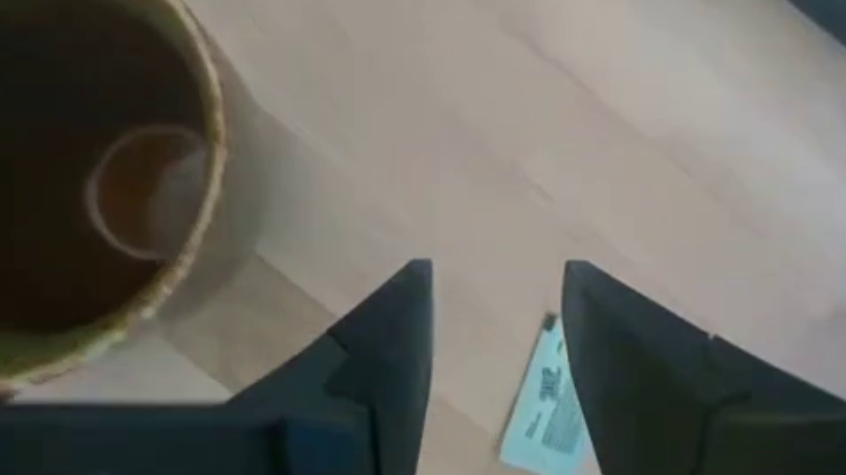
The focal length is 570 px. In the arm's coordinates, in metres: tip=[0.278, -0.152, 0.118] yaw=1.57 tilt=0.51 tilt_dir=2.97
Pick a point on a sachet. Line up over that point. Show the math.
Sachet: at (547, 415)
Spot straight below the gripper: (432, 274)
Gap right in the picture ≈ 0.048 m
Gap up in the picture ≈ -0.059 m
Picture right, in the arm's axes = (cos(yaw), sin(yaw)) = (cos(1.57), sin(1.57)) = (0.001, 1.000)
Picture up, in the arm's axes = (-sin(yaw), cos(yaw)) = (-1.000, 0.001)
Move = gap right · picture right + gap up · picture up = 0.048 · (0.001, 1.000) + (-0.059) · (-1.000, 0.001) = (0.059, 0.048) m
Goal = tip + move = (0.278, -0.152) + (0.059, 0.048) = (0.337, -0.104) m
Distance to move = √(0.059² + 0.048²) = 0.076 m
Already lined up (within 0.02 m)? 0.076 ≥ 0.02, so no
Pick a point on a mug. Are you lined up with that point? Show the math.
Mug: at (32, 155)
Spot straight below the gripper: (432, 274)
Gap right in the picture ≈ -0.135 m
Gap up in the picture ≈ 0.038 m
Picture right, in the arm's axes = (cos(yaw), sin(yaw)) = (cos(1.57), sin(1.57)) = (0.001, 1.000)
Picture up, in the arm's axes = (-sin(yaw), cos(yaw)) = (-1.000, 0.001)
Move = gap right · picture right + gap up · picture up = -0.135 · (0.001, 1.000) + 0.038 · (-1.000, 0.001) = (-0.038, -0.135) m
Goal = tip + move = (0.278, -0.152) + (-0.038, -0.135) = (0.240, -0.287) m
Distance to move = √((-0.038)² + (-0.135)²) = 0.140 m
Lined up (within 0.02 m)? 0.140 ≥ 0.02, so no
